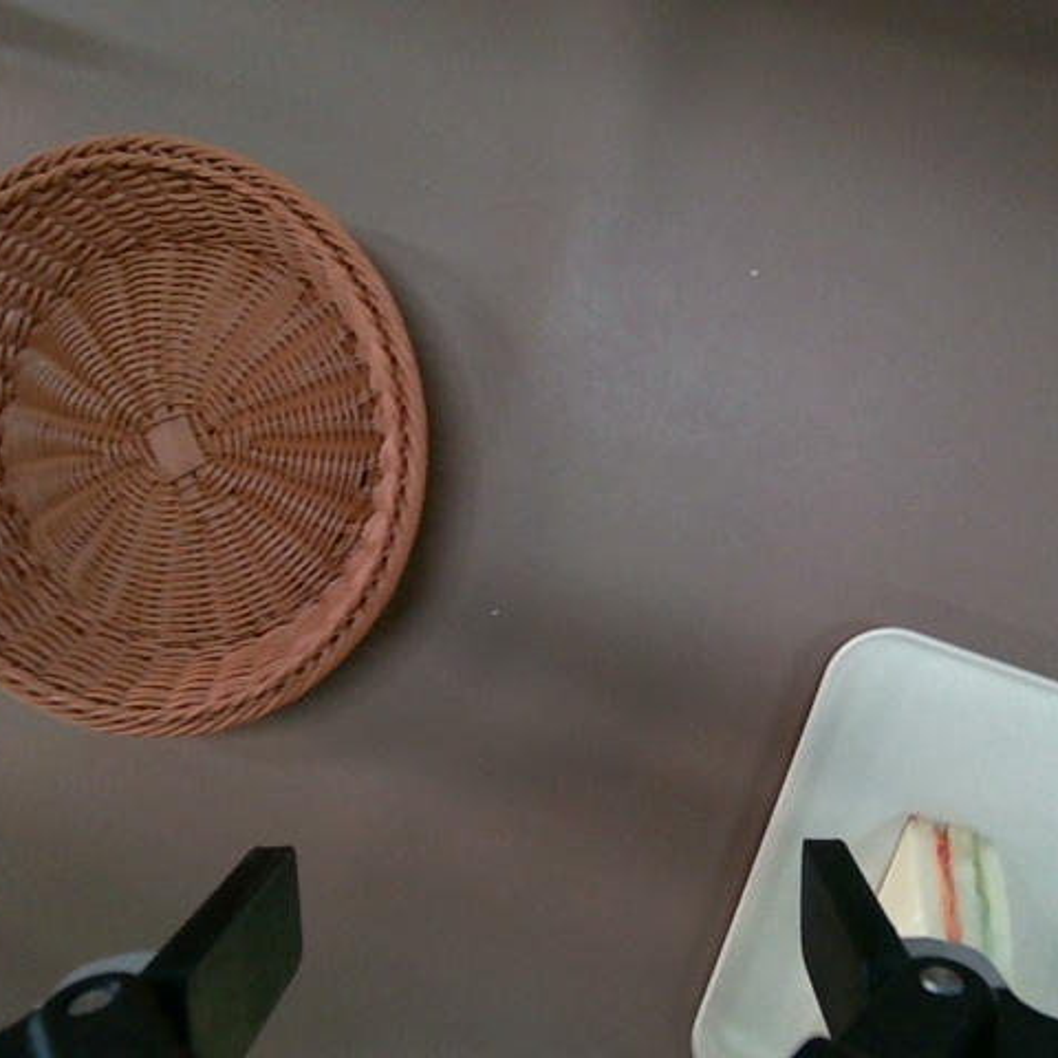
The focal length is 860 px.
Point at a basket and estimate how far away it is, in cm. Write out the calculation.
Location: (157, 435)
Edges: (160, 139), (160, 735)
Apparent size = 735 - 139 = 596 px
Actual size ≈ 29.0 cm
Depth = focal length * actual size / apparent size = 860 * 29.0 / 596 = 41.8 cm
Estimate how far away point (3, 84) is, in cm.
47.3
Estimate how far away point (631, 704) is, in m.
0.455
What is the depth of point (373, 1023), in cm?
47.9
